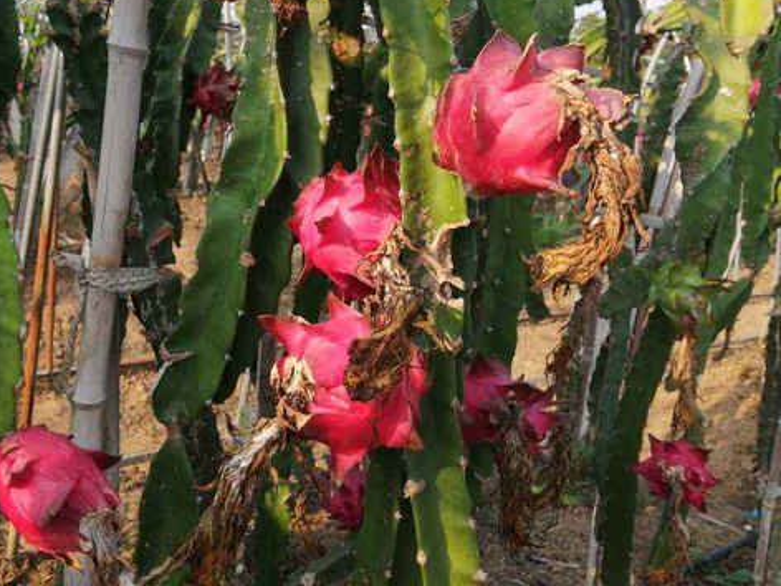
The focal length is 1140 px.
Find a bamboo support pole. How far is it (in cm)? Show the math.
Pixel: (43, 259)
Opposite edges: (23, 427), (60, 70)
Size in pixels = √((60 - 23)² + (427 - 70)²) = 359 px
Physical size ≈ 53.1 cm
Depth = focal length · physical size / size in pixels = 1140 · 53.1 / 359 = 168.6 cm
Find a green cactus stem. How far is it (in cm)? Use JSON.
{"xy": [229, 227], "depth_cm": 85.8}
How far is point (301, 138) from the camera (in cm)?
86.7
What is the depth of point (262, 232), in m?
0.873
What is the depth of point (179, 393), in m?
0.868
